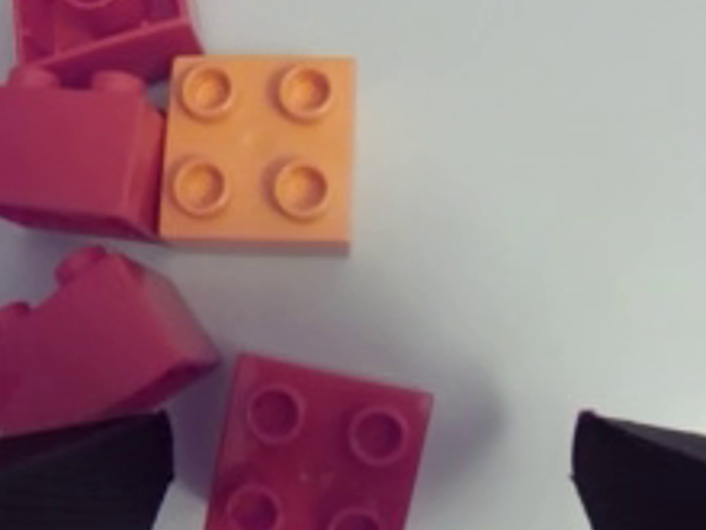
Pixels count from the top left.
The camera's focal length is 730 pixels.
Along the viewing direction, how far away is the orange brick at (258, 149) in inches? 4.6 inches.
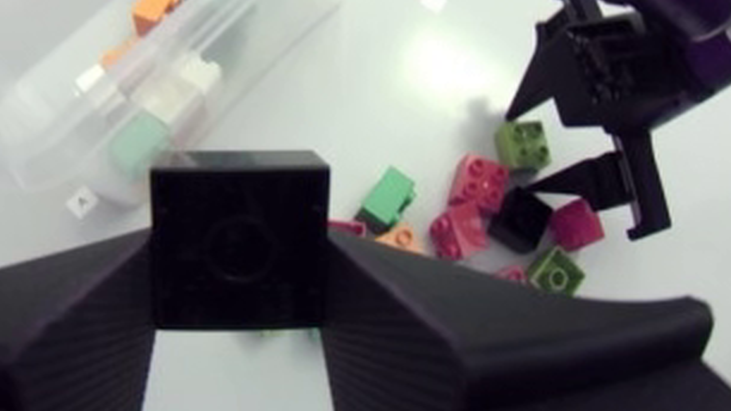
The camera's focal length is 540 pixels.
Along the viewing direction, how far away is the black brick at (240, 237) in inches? 3.8 inches.
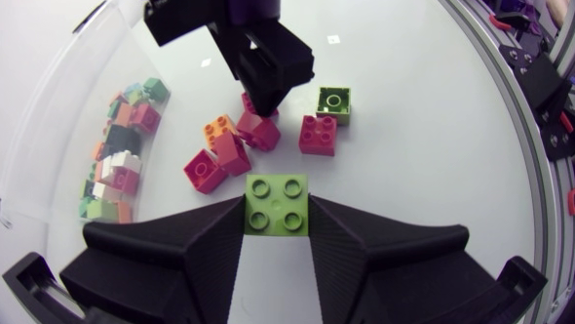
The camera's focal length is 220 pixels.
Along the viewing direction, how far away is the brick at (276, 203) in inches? 4.1 inches.
